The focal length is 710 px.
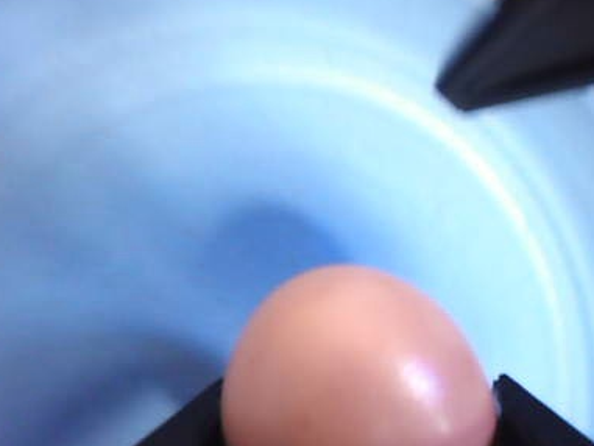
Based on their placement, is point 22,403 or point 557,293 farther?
point 557,293

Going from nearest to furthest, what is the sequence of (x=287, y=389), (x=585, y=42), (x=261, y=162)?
(x=287, y=389), (x=585, y=42), (x=261, y=162)

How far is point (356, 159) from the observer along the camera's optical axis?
0.17 meters

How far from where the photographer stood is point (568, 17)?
0.14 meters

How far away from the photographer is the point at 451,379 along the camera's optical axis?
10.0cm

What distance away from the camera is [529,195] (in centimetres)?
18.7

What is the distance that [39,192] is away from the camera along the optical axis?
140 mm

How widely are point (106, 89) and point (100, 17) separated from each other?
1.3cm

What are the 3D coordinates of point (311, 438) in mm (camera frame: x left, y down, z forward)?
(-2, 28, 93)

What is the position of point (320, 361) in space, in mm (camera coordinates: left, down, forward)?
(-3, 19, 96)

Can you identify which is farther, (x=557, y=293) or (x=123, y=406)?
(x=557, y=293)

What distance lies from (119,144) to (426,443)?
87 millimetres

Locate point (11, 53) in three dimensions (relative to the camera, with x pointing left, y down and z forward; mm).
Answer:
(51, -31, 136)

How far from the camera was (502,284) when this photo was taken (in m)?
0.18

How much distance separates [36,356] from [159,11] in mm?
71

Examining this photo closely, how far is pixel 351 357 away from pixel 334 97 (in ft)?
0.27

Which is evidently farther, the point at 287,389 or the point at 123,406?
the point at 123,406

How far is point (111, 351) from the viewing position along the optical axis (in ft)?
0.49

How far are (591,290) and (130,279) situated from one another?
0.12 m

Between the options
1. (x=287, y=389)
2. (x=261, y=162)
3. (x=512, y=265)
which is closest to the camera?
(x=287, y=389)

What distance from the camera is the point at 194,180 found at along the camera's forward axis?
0.16m

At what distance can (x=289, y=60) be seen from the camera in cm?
16.0
